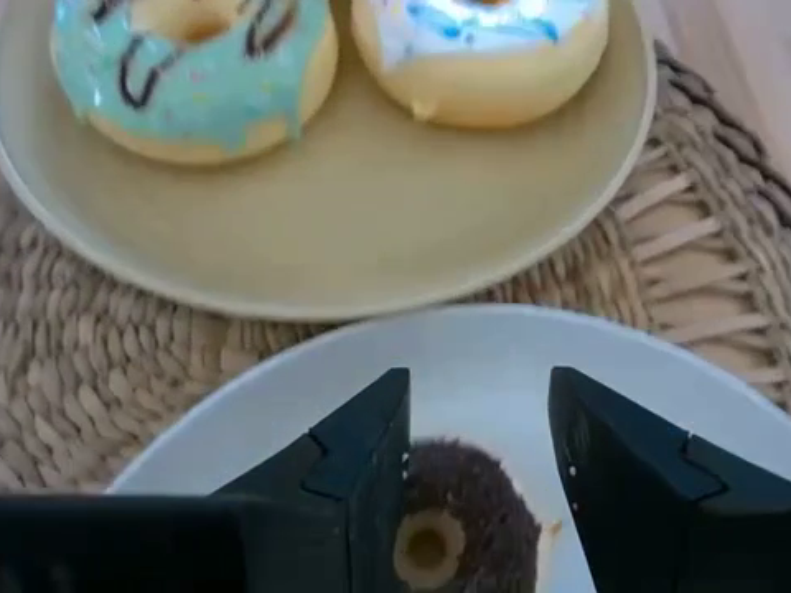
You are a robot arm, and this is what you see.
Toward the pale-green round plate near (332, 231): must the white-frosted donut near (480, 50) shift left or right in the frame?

left

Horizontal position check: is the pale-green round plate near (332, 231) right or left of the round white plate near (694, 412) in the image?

left

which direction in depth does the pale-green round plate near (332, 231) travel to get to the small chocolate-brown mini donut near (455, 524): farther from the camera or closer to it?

closer

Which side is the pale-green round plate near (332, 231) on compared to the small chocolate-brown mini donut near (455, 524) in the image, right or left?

left

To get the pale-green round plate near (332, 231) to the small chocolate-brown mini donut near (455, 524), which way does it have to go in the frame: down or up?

down

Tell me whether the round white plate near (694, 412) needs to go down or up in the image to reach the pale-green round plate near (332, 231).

up

